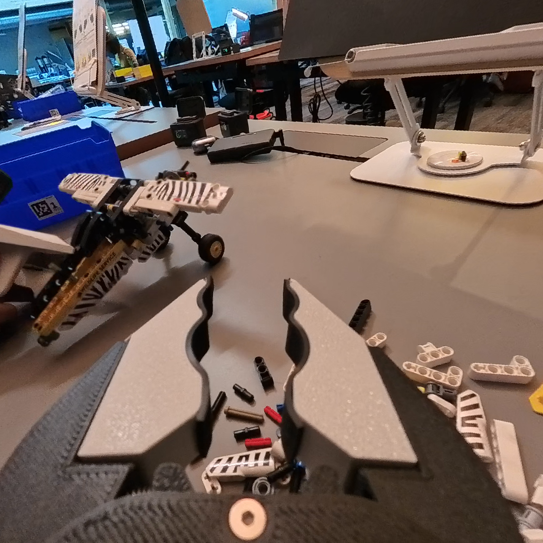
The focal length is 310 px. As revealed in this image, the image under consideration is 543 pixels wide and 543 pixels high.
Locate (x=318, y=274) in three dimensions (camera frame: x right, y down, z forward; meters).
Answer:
(0.043, 0.007, 0.298)

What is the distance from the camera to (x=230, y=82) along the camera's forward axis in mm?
3384

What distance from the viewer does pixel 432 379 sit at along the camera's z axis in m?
0.186

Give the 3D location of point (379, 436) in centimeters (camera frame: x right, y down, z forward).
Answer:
(2.3, 3.7, 6.5)

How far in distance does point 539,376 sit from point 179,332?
216 millimetres

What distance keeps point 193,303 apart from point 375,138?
594 millimetres

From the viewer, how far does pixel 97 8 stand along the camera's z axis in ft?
3.416

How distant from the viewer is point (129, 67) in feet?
14.057

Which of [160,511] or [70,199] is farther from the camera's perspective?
[70,199]

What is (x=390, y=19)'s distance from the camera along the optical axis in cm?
36.3

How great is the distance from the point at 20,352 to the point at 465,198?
49.2 centimetres

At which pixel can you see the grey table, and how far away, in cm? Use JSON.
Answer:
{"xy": [378, 258], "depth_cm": 30.7}

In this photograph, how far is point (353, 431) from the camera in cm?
6.6

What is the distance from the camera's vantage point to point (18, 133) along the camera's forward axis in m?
1.355

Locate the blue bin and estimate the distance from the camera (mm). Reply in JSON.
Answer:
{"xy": [43, 163], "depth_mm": 456}

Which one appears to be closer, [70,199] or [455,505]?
[455,505]

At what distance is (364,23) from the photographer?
1.256 ft

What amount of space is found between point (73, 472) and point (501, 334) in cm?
25.5
